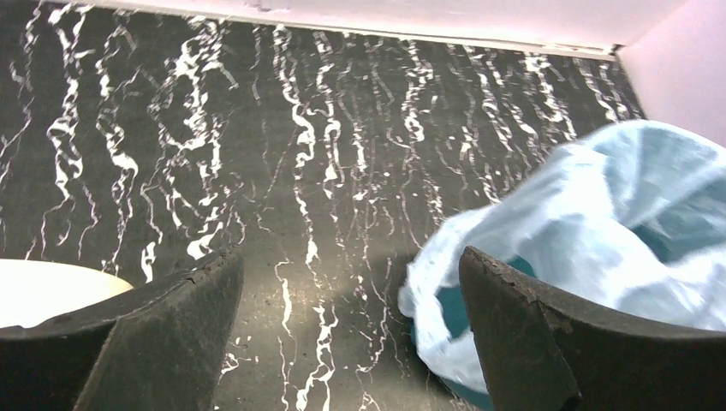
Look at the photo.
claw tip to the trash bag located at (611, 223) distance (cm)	14.8
